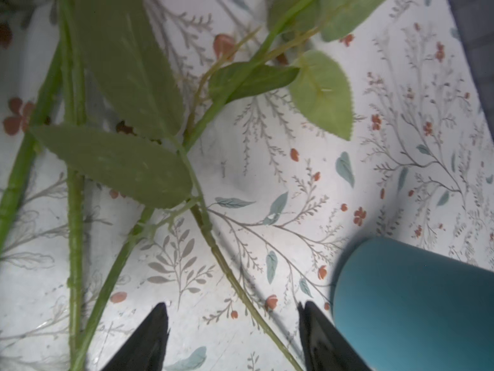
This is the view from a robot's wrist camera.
To crop away whatever lies beyond the stem at (11, 197), on the side opposite the blue vase at (438, 321), which edge of the image would you trim, left or right?
(A) left
(B) right
(A) left
To move the stem at (11, 197) farther from the frame's centre, would a left or right pan of the camera help?
(A) right
(B) left
(A) right
If you index the photo as a matrix with rows counted from the top, does the blue vase at (438, 321) sit in a later row than the stem at (11, 197)?
(A) yes
(B) no
(A) yes
Rejecting the object shown lower in the frame, which of the stem at (11, 197) or the blue vase at (438, 321) would be chosen?
(A) the blue vase
(B) the stem
(B) the stem
